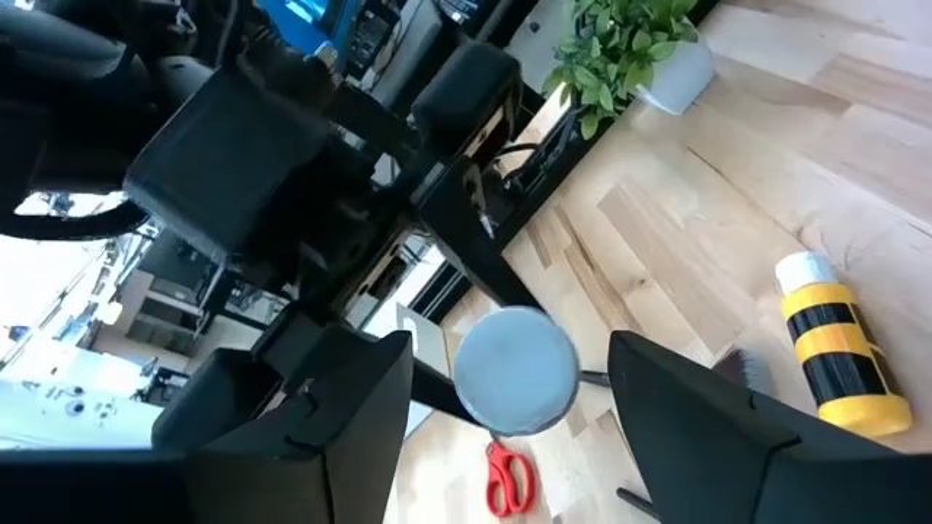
Compared with the fingertips, the green plant sits off to the side by 11.5 centimetres right.
The distance separating the bottle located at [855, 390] from the fingertips is 20.8 centimetres.
From where the picture was taken, the green plant is about 37.7 centimetres away.
In the camera picture, the vertical way to aim at the green plant is up.
